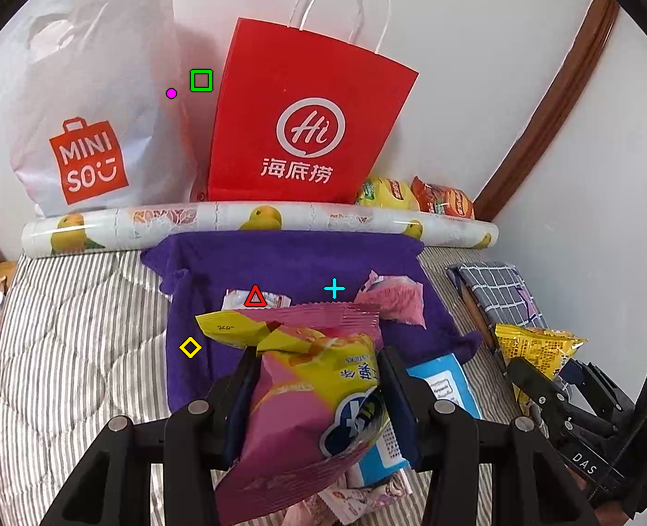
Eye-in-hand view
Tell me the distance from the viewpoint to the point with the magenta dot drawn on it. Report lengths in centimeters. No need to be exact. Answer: 23cm
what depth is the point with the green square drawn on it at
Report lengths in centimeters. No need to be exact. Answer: 31cm
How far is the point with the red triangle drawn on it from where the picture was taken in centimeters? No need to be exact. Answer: 29cm
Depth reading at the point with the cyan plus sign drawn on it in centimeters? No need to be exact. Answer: 36cm
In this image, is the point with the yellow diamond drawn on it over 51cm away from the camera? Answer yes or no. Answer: no
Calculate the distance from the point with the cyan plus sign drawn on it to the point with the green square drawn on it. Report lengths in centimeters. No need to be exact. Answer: 35cm
